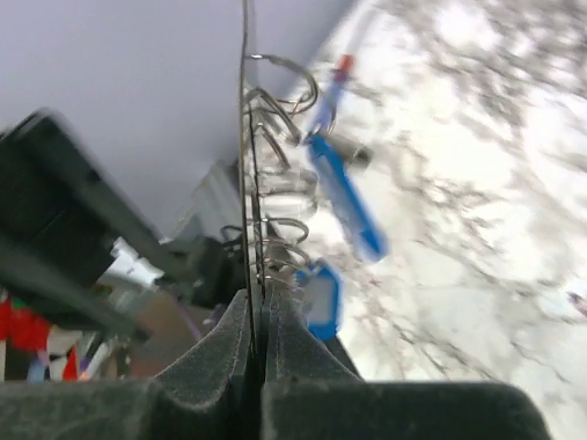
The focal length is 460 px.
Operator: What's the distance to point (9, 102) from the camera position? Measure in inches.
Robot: Around 25.5 inches.
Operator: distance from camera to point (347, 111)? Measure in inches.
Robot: It's 25.2 inches away.
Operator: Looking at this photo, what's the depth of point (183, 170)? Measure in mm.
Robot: It's roughly 829 millimeters from the lens.
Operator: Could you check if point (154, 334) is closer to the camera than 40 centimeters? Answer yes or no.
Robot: no
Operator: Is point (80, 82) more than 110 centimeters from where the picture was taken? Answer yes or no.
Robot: no
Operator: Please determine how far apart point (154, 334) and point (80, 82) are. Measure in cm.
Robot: 43.8 centimeters or so.
